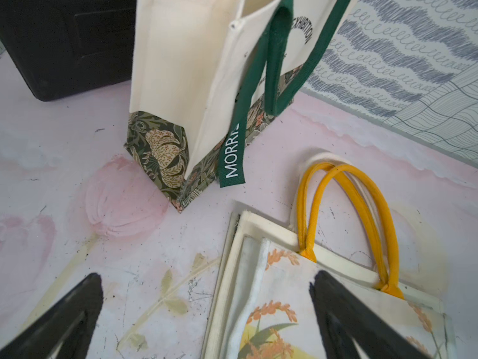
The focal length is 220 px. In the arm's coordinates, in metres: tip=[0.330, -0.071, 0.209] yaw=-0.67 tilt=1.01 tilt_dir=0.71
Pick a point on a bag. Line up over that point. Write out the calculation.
Bag: at (204, 19)
Going straight down, the gripper lands at: (161, 289)
Gap right in the picture ≈ -0.009 m (measured in the arm's xy plane; from this camera angle, the point appears right of the landing spot)
Gap up in the picture ≈ 0.150 m
Picture right, in the arm's axes = (cos(yaw), sin(yaw)) = (cos(-0.67), sin(-0.67)) = (0.784, -0.621)
Picture up, in the arm's axes = (-sin(yaw), cos(yaw)) = (0.621, 0.784)
Move = gap right × picture right + gap up × picture up = -0.009 × (0.784, -0.621) + 0.150 × (0.621, 0.784) = (0.086, 0.123) m
Target = tip + move = (0.330, -0.071) + (0.086, 0.123) = (0.416, 0.052) m
Length of the move = √(0.086² + 0.123²) = 0.150 m
Lined up before the move (within 0.02 m)? 0.150 ≥ 0.02, so no
